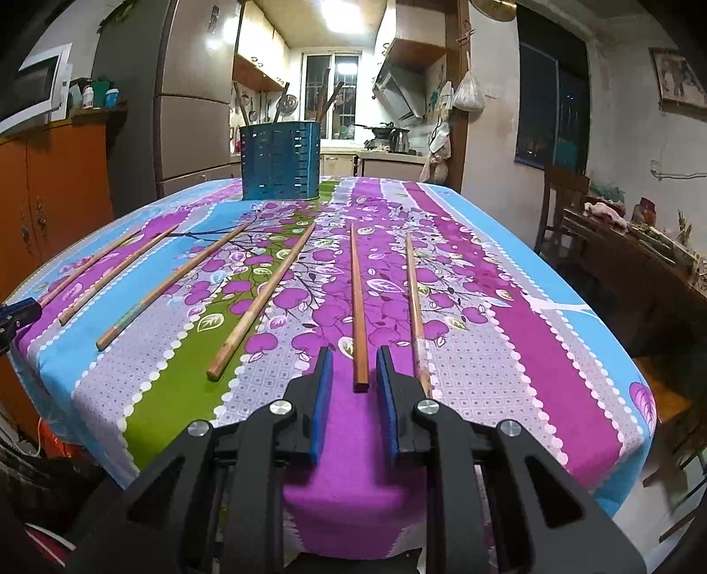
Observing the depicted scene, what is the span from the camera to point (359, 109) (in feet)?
10.113

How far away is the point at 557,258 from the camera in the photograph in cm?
146.3

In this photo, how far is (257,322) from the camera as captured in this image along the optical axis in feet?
0.534

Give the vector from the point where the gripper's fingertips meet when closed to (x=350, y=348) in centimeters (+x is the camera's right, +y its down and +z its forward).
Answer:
(-0.4, -0.6, 1.9)

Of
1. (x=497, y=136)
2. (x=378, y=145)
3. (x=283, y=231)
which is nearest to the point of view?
(x=283, y=231)

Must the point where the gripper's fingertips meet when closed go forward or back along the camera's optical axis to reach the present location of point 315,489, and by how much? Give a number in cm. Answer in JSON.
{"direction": "back", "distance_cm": 5.0}

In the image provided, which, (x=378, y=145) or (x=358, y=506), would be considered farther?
(x=378, y=145)

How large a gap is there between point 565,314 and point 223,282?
290 mm

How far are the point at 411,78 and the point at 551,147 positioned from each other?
134.4 cm

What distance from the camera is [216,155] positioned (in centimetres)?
111.4

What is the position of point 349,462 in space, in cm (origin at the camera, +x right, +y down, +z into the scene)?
(-0.2, 6.6, 9.0)

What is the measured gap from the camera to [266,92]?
2.698 metres

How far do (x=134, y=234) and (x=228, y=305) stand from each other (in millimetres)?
318

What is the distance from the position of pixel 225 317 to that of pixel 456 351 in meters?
0.146

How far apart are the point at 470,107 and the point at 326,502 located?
1.704m

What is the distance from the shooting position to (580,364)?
131 millimetres

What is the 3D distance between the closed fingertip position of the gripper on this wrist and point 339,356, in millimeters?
16

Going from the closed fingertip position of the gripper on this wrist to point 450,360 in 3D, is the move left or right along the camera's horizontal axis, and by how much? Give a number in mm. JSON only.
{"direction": "right", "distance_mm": 52}

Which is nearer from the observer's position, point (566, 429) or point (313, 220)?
point (566, 429)

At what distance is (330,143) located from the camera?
125.72 inches

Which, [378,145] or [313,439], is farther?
[378,145]

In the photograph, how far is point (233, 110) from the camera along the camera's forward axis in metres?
2.161

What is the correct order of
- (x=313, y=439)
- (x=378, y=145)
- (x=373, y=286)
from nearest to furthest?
(x=313, y=439), (x=373, y=286), (x=378, y=145)

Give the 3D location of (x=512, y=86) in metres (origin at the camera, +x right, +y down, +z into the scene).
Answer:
(0.984, -1.286, 1.106)

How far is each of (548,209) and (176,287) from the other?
204.7 centimetres

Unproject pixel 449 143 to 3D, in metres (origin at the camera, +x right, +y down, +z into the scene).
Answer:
(0.566, -0.899, 1.390)

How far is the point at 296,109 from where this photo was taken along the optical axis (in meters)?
2.969
